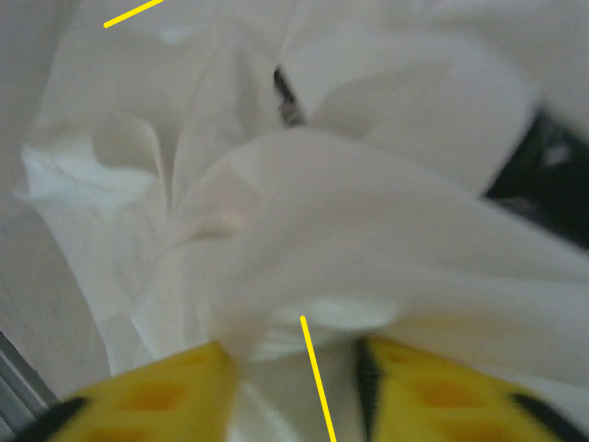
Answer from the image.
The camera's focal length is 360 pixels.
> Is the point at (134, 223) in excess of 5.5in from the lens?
yes
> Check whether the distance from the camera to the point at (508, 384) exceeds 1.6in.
yes
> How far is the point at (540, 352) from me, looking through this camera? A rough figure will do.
~3in
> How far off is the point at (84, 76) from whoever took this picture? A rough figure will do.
~9in
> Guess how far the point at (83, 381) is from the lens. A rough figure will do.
~9in
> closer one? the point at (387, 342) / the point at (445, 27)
the point at (387, 342)
